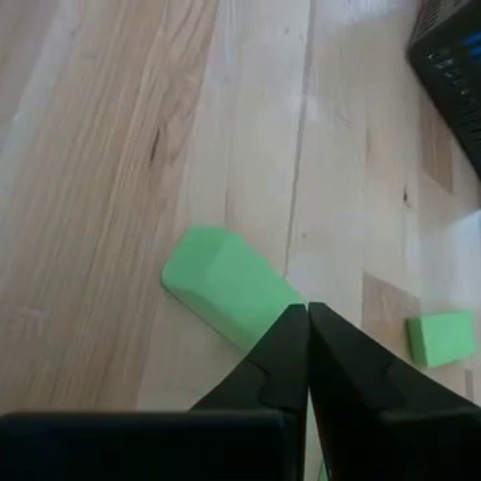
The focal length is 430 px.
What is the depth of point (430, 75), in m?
0.253
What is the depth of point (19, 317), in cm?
8.9
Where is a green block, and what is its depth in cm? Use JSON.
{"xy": [441, 332], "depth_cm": 19.0}
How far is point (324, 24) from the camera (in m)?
0.197
